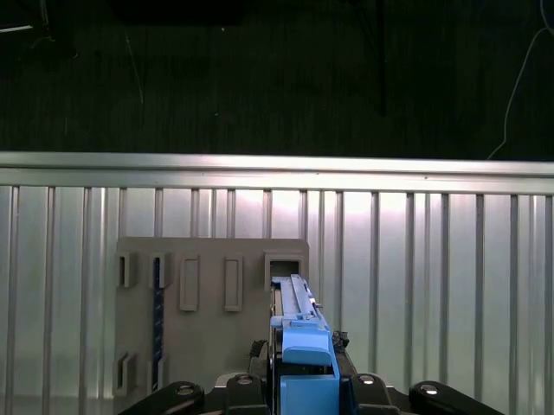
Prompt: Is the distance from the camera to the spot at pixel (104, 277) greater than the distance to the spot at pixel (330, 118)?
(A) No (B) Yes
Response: (A) No

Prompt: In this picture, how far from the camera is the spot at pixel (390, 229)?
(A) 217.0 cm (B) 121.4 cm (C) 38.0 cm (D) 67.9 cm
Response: (C) 38.0 cm

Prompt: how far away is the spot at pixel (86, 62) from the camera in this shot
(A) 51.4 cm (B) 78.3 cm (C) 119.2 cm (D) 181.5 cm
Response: (C) 119.2 cm

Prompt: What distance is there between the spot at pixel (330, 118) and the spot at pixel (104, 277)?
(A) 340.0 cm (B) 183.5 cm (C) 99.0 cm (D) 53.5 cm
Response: (C) 99.0 cm

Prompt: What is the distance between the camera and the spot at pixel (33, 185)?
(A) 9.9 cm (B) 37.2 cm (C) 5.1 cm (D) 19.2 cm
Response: (B) 37.2 cm

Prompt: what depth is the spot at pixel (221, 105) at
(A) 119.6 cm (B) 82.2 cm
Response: (A) 119.6 cm

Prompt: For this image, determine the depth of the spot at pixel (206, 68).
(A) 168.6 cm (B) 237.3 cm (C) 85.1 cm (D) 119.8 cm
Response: (D) 119.8 cm

